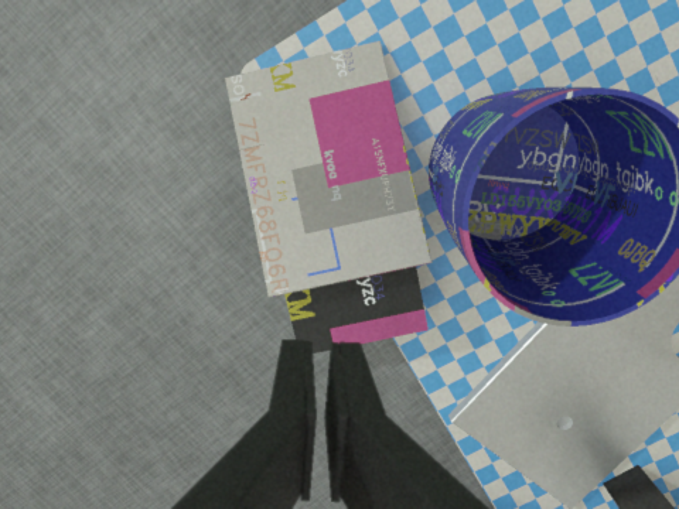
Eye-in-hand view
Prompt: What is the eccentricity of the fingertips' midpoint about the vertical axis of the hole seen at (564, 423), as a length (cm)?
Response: 21.9

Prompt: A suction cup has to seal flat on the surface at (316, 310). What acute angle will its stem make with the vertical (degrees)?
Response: 0

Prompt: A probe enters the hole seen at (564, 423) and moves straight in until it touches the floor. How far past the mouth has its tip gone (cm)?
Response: 0.5

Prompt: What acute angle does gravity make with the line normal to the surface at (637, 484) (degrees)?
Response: 90

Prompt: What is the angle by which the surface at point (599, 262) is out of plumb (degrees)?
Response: 3

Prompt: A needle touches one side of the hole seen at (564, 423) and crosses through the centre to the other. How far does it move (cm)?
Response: 1.0

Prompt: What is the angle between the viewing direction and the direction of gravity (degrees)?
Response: 17

